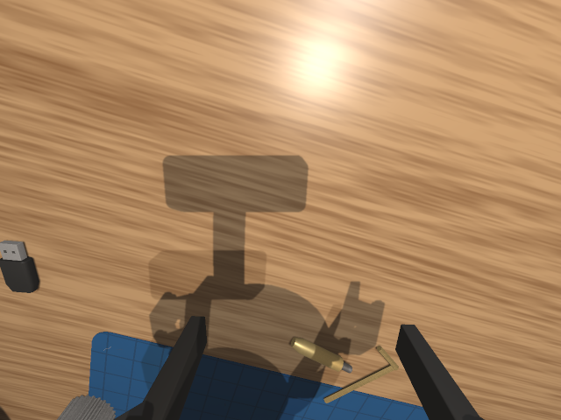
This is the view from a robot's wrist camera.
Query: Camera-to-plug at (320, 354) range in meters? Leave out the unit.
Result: 0.187
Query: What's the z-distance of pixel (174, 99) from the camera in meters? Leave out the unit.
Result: 0.138
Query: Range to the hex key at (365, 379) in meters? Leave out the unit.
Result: 0.202
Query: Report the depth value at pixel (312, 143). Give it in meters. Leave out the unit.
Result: 0.144
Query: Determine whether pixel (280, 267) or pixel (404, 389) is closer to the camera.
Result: pixel (280, 267)
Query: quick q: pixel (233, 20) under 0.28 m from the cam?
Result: yep
